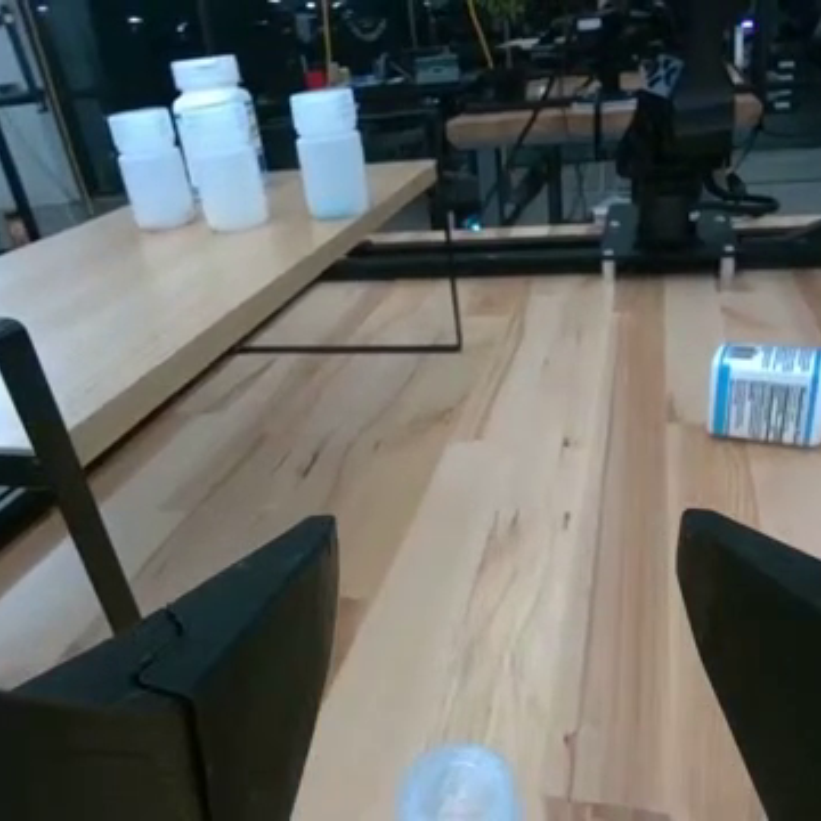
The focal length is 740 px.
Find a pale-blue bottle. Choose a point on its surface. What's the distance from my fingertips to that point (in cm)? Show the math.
Where the fingertips would meet: pixel (506, 547), depth ~ 11.0 cm
Pale-blue bottle: pixel (454, 785), depth ~ 18.8 cm
Ahead = object depth - fingertip depth = 18.8 - 11.0 = 7.8 cm
Right of the fingertips ~ -0.6 cm
Down from the fingertips ~ 7.5 cm
Distance = sqrt(ahead**2 + right**2 + down**2) = sqrt(7.8**2 + (-0.6)**2 + 7.5**2) = 10.8 cm
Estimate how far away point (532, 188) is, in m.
2.751
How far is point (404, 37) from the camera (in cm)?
336.7
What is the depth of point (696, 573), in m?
0.100
